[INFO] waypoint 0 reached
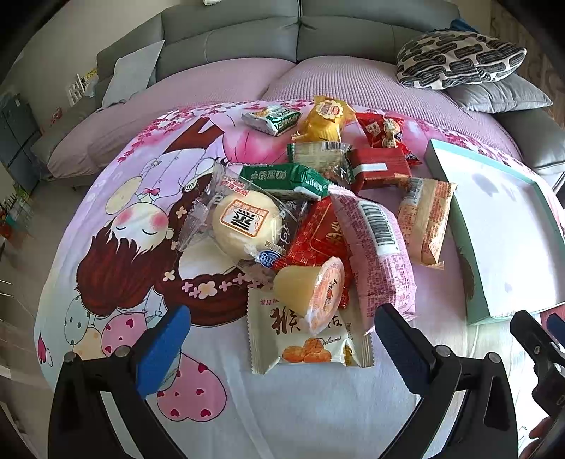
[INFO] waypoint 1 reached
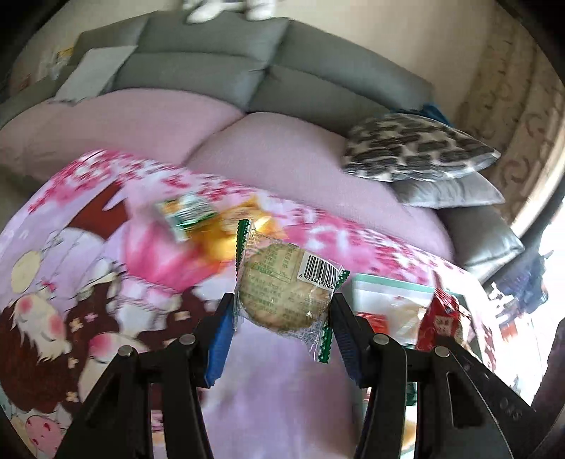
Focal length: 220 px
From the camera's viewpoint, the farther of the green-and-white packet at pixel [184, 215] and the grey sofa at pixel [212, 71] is the grey sofa.
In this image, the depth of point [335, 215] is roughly 38.3 cm.
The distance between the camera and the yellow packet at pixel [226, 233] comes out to 22.1 cm.
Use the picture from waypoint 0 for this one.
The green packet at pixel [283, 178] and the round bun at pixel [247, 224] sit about 5.0 cm from each other.
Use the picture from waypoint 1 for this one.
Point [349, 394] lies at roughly 17.9 cm from the camera.
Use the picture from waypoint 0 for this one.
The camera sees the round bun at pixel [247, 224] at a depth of 15.4 cm.
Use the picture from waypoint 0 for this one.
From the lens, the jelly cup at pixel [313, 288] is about 11.3 cm away.
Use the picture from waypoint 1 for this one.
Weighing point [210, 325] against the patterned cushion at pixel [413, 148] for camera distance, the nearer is point [210, 325].
